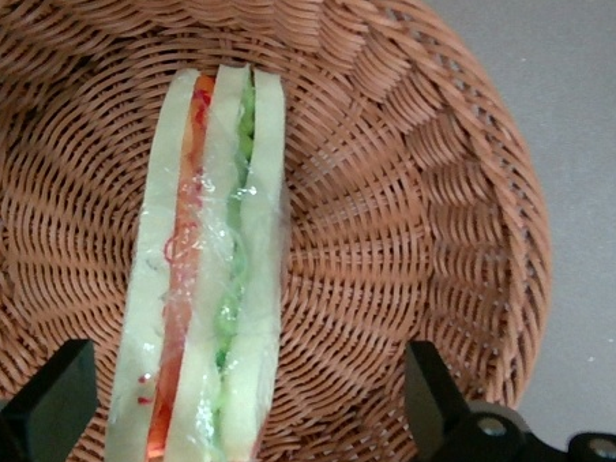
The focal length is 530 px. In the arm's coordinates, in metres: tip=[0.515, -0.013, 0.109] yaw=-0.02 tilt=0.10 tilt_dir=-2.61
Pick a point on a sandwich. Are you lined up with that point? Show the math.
Sandwich: at (207, 282)
Where the gripper would land: (256, 344)
Error right in the picture ≈ -0.017 m
Error up in the picture ≈ 0.018 m
Picture right, in the arm's axes = (cos(yaw), sin(yaw)) = (cos(-0.02), sin(-0.02)) = (1.000, -0.020)
Picture up, in the arm's axes = (-sin(yaw), cos(yaw)) = (0.020, 1.000)
Move = error right * picture right + error up * picture up = -0.017 * (1.000, -0.020) + 0.018 * (0.020, 1.000) = (-0.017, 0.018) m
Target = tip + move = (0.515, -0.013) + (-0.017, 0.018) = (0.498, 0.005) m
Length of the move = sqrt((-0.017)^2 + 0.018^2) = 0.025 m
Lined up (within 0.02 m)? 0.025 >= 0.02, so no
